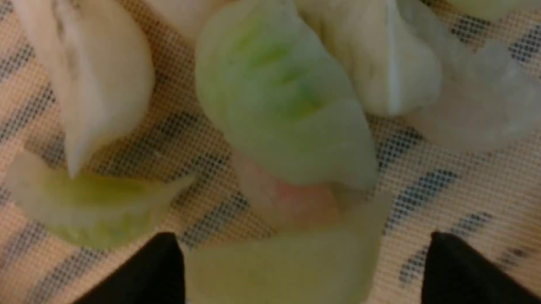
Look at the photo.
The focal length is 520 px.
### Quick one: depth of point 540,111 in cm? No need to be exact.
around 14 cm

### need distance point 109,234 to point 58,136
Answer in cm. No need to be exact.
around 4 cm

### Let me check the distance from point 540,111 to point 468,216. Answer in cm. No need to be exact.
around 3 cm

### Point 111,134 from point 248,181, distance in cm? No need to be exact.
around 4 cm

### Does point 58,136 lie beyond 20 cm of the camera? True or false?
false

